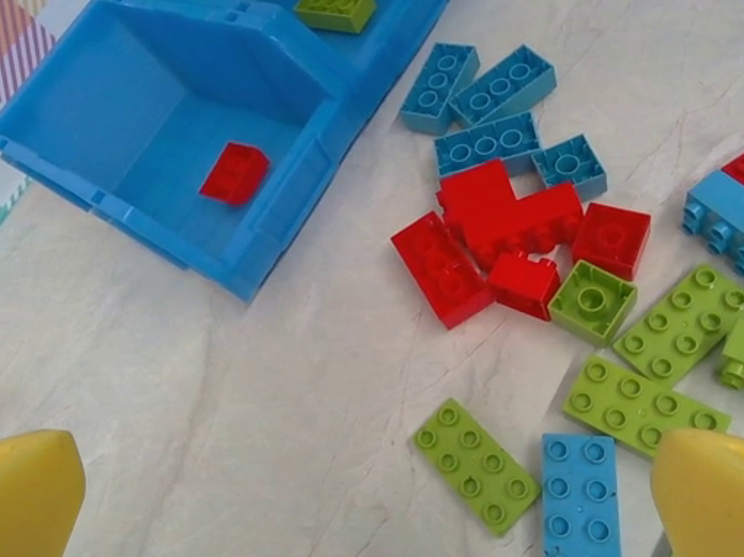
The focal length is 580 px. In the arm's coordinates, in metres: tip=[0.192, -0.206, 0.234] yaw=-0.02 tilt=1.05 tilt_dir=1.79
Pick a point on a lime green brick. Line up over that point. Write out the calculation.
Lime green brick: pixel (477, 467)
Going straight down, the gripper lands at: (538, 542)
Gap right in the image ≈ -0.026 m
Gap up in the image ≈ 0.034 m
Image right, in the arm's axes = (cos(yaw), sin(yaw)) = (cos(-0.02), sin(-0.02)) = (1.000, -0.020)
Image up, in the arm's axes = (-sin(yaw), cos(yaw)) = (0.020, 1.000)
Move = gap right · image right + gap up · image up = -0.026 · (1.000, -0.020) + 0.034 · (0.020, 1.000) = (-0.025, 0.035) m
Target = tip + move = (0.192, -0.206) + (-0.025, 0.035) = (0.167, -0.171) m
Distance to move = √((-0.025)² + 0.035²) = 0.043 m
Already lined up (within 0.02 m)? 0.043 ≥ 0.02, so no
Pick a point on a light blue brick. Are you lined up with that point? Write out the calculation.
Light blue brick: pixel (582, 513)
Going straight down, the gripper lands at: (538, 542)
Gap right in the image ≈ 0.021 m
Gap up in the image ≈ 0.010 m
Image right, in the arm's axes = (cos(yaw), sin(yaw)) = (cos(-0.02), sin(-0.02)) = (1.000, -0.020)
Image up, in the arm's axes = (-sin(yaw), cos(yaw)) = (0.020, 1.000)
Move = gap right · image right + gap up · image up = 0.021 · (1.000, -0.020) + 0.010 · (0.020, 1.000) = (0.021, 0.010) m
Target = tip + move = (0.192, -0.206) + (0.021, 0.010) = (0.213, -0.196) m
Distance to move = √(0.021² + 0.010²) = 0.023 m
Lined up (within 0.02 m)? 0.023 ≥ 0.02, so no
